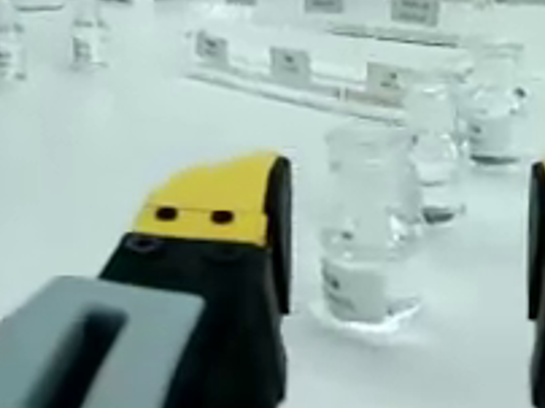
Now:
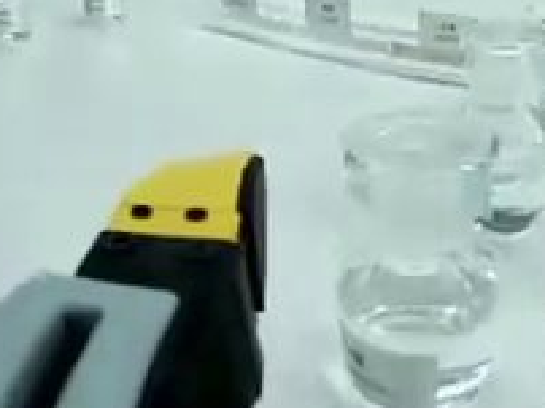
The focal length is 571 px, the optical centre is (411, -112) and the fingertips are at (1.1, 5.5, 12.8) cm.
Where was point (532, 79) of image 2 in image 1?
[450, 113]
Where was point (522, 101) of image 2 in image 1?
[440, 128]
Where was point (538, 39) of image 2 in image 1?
[457, 82]
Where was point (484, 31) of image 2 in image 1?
[420, 78]
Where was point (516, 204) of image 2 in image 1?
[441, 203]
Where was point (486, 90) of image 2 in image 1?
[417, 123]
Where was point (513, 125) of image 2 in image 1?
[435, 146]
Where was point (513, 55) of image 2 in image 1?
[433, 92]
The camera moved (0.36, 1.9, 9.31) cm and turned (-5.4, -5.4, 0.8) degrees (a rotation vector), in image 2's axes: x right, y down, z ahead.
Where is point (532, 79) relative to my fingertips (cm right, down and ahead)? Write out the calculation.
Same point in image 1: (450, 113)
Lens distortion: too large to triangulate
Estimated depth: about 20.9 cm
Right of the camera: about 4.7 cm
Down from the camera: about 7.4 cm
From the fingertips = (right, down, depth) - fingertips = (4.7, 7.4, 20.9) - (1.1, 5.5, 12.8) = (3.6, 1.9, 8.1) cm
Between the fingers? no
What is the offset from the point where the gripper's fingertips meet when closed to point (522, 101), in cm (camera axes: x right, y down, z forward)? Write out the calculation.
Same point in image 1: (440, 128)
Lens distortion: too large to triangulate
Estimated depth: about 20.8 cm
Right of the camera: about 4.3 cm
Down from the camera: about 8.3 cm
From the fingertips = (right, down, depth) - fingertips = (4.3, 8.3, 20.8) - (1.1, 5.5, 12.8) = (3.2, 2.8, 8.0) cm
Between the fingers? no
